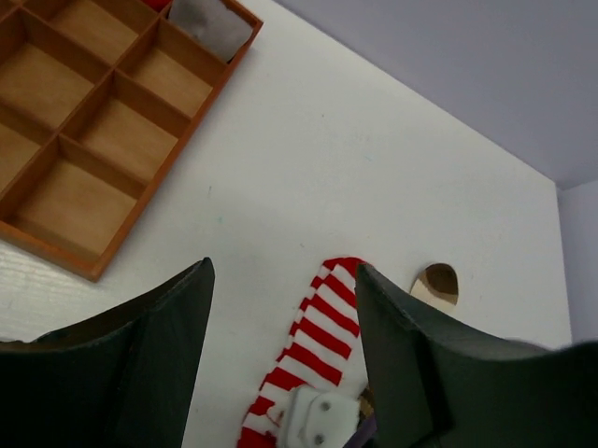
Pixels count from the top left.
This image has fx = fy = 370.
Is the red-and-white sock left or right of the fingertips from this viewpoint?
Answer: Right.
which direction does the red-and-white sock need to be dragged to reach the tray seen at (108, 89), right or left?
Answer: Left.
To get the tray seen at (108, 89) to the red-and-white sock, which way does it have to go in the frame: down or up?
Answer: Down.
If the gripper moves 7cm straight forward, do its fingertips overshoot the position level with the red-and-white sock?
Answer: No.
